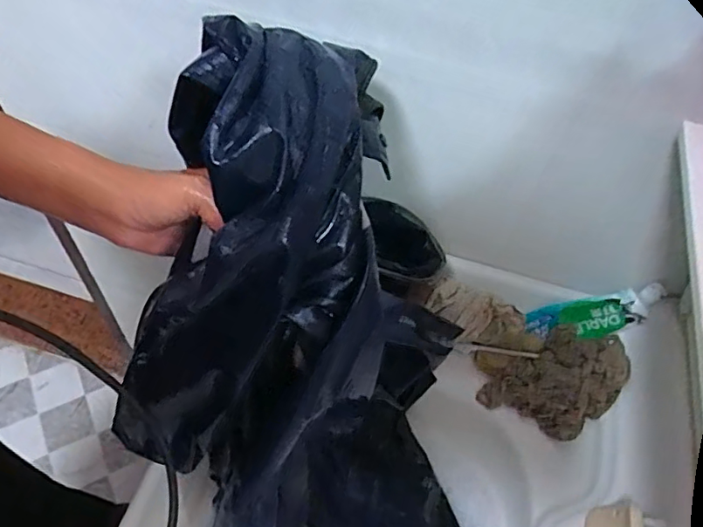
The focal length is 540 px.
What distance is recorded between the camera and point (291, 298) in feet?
1.067

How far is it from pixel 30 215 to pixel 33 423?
1.967 ft

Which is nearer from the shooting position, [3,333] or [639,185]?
[639,185]

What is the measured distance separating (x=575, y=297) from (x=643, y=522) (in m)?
0.237

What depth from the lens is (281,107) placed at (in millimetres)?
322

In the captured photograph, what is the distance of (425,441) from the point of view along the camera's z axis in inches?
23.59

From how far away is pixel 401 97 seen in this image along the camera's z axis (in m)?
0.492

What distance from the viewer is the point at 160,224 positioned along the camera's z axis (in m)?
0.365

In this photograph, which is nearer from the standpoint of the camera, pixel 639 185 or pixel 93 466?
pixel 639 185

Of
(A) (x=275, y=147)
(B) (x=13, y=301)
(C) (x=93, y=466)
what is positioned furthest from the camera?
(B) (x=13, y=301)

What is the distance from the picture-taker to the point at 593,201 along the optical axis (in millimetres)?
548

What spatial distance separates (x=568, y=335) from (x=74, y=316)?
130.3 cm

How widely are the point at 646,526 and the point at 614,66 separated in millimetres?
377

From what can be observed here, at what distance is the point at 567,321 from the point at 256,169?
1.423ft

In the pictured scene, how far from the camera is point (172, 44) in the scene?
496 mm

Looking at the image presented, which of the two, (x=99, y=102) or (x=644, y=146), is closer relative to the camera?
(x=644, y=146)

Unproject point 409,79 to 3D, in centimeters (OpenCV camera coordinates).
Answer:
(5.0, -15.9, 47.2)

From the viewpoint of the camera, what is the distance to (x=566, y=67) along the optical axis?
1.400 feet

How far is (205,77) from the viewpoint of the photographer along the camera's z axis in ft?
1.172

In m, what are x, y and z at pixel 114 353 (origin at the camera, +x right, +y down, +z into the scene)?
(-0.624, 0.238, 1.433)

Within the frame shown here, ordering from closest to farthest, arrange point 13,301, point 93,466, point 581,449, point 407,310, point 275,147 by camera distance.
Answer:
point 275,147
point 407,310
point 581,449
point 93,466
point 13,301

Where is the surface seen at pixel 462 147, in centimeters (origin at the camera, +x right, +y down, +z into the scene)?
(11.0, -11.6, 54.0)
